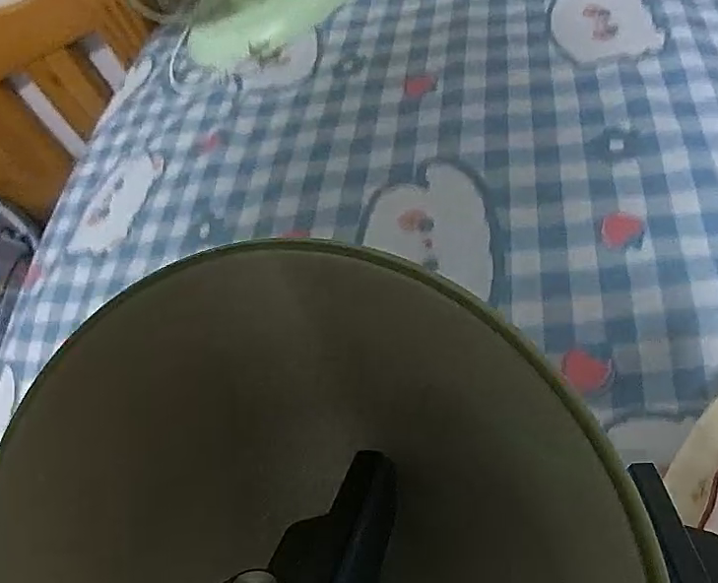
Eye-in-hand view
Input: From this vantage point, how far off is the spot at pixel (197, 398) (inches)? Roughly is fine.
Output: Approximately 5 in.
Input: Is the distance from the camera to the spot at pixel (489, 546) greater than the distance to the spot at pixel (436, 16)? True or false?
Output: false
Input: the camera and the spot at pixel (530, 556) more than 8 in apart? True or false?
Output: false
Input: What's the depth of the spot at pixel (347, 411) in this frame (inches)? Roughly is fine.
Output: The spot at pixel (347, 411) sits about 5 in away.
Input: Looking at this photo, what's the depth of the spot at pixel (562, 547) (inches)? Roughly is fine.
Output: The camera is 3 in from the spot at pixel (562, 547).
